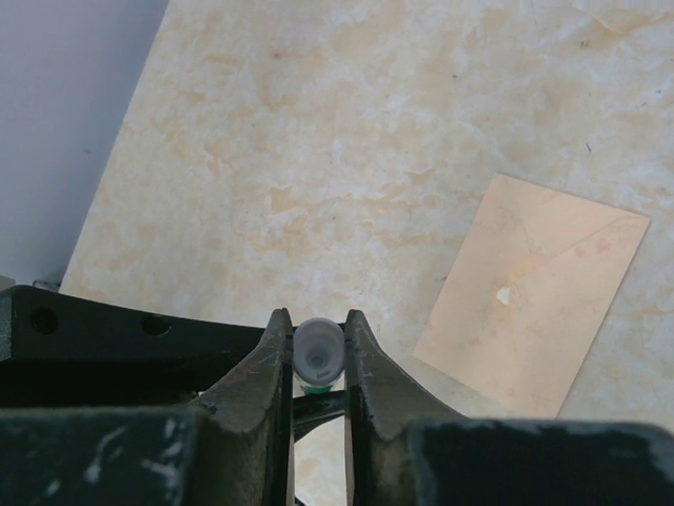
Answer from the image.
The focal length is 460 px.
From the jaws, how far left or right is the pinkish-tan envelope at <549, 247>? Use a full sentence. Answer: The left-right offset of the pinkish-tan envelope at <549, 247> with respect to the end effector is 6.3 inches to the right.
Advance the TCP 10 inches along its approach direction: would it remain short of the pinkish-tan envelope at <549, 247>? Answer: no
